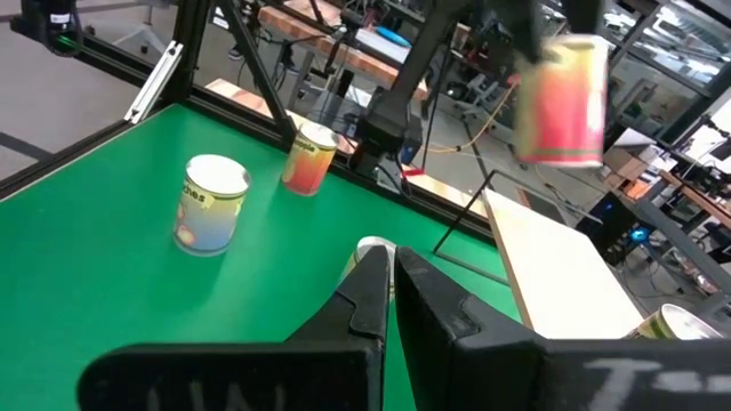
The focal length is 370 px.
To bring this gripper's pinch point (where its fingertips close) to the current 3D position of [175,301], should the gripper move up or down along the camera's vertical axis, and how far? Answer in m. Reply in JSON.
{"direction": "down", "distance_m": 0.078}

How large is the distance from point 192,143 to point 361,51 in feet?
4.466

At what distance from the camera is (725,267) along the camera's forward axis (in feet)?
9.689

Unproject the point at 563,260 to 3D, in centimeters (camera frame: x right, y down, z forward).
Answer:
(27.6, 7.2, 50.0)

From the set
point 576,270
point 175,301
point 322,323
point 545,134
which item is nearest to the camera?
point 322,323

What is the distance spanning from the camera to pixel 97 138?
50.8 centimetres

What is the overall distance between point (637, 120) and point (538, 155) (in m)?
5.431

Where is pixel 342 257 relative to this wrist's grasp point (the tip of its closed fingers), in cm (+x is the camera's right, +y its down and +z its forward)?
(-3.6, 5.4, 43.5)

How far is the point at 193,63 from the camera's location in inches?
26.35

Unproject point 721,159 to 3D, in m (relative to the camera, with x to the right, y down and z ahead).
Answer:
(3.749, -0.500, 3.812)

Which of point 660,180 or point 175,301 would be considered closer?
point 175,301

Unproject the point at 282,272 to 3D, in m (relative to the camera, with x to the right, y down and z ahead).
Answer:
(-0.098, 0.082, 0.472)

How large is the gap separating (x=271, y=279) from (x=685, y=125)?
567.2 cm

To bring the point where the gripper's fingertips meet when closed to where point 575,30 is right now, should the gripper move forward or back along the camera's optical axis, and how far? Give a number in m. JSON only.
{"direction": "forward", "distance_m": 0.218}

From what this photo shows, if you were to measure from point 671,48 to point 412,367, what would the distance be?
232.03 inches

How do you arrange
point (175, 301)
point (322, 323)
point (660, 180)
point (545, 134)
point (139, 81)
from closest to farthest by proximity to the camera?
point (322, 323)
point (545, 134)
point (175, 301)
point (139, 81)
point (660, 180)

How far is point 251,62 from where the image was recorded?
65.8 cm

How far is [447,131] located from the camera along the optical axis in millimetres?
4141

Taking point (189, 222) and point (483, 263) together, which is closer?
point (189, 222)

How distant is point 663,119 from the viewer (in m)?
4.409

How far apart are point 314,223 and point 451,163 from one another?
9.890ft

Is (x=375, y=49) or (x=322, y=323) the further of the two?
(x=375, y=49)

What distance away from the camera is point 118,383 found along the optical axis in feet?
0.114

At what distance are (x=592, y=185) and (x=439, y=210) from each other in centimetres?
446.1

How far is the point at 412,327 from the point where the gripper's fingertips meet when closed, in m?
0.028

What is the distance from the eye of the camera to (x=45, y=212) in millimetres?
392

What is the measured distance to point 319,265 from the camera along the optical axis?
1.676 ft
